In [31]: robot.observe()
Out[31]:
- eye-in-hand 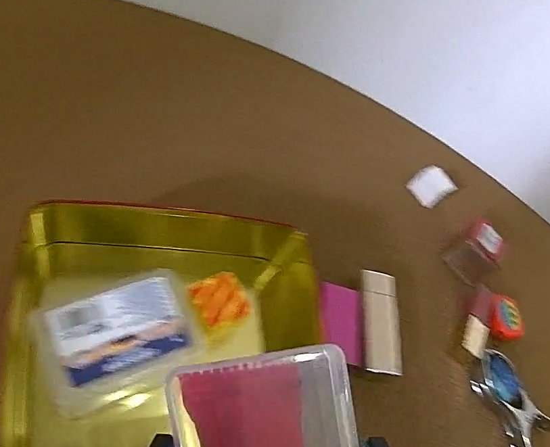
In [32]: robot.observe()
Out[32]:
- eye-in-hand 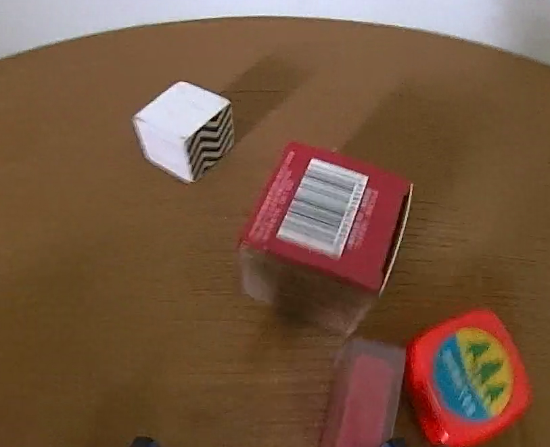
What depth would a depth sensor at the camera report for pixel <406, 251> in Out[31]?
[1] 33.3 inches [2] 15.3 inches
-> 2
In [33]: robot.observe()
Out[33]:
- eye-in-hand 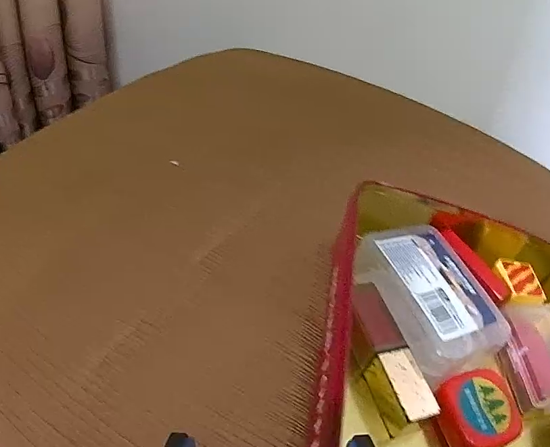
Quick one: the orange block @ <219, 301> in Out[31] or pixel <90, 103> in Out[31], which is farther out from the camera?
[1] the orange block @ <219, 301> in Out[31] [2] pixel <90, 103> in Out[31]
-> 2
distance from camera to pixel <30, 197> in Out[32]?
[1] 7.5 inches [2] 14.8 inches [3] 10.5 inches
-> 1
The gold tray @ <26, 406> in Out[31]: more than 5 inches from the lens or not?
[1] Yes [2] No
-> 1
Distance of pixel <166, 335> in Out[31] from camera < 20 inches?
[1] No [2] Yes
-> 2
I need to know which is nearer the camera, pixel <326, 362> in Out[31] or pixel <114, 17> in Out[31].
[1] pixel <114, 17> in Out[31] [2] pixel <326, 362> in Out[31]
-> 2
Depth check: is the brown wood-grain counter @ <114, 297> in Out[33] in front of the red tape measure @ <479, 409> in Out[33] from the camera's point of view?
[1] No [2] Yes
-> 1
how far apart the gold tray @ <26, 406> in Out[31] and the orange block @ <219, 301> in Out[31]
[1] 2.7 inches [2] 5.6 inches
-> 2
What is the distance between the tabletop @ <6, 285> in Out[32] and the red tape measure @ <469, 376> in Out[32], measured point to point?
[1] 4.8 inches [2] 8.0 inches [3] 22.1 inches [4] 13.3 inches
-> 2
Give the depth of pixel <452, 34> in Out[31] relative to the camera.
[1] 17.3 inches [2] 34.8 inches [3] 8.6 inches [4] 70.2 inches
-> 1
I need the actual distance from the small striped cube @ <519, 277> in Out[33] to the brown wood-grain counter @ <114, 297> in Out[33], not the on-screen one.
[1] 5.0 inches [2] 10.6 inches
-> 2
